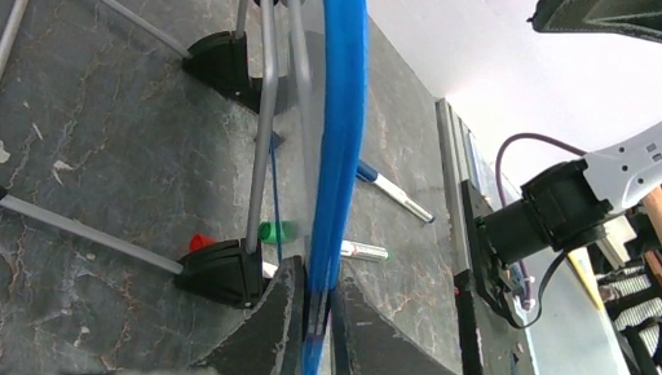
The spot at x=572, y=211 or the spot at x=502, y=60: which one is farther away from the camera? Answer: the spot at x=502, y=60
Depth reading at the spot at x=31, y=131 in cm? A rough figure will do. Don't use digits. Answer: twenty-three centimetres
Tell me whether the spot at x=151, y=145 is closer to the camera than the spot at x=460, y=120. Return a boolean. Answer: true
